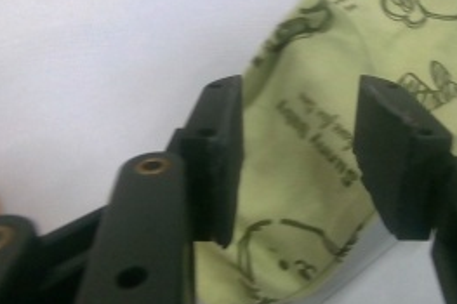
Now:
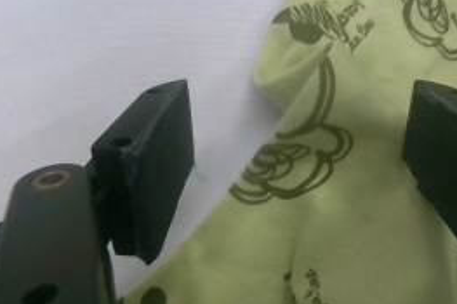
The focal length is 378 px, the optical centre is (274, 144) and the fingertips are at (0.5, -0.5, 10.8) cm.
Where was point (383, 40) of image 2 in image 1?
[364, 17]
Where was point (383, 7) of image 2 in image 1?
out of view
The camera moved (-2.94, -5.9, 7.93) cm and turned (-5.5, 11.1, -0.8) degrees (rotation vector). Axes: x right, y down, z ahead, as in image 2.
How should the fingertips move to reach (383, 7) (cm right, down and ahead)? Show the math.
Same point in image 1: out of view, so can't triangulate
Estimated depth ≈ 15.8 cm
Right of the camera = (x − centre x) × depth ÷ focal length = (383 − 274) × 15.8 ÷ 378 = 4.6 cm
Down from the camera = (y − centre y) × depth ÷ focal length = (7 − 144) × 15.8 ÷ 378 = -5.7 cm
Offset = (right, down, depth) − fingertips = (4.6, -5.7, 15.8) − (0.5, -0.5, 10.8) = (4.1, -5.2, 5.0) cm
Would the fingertips close on that exact spot? no
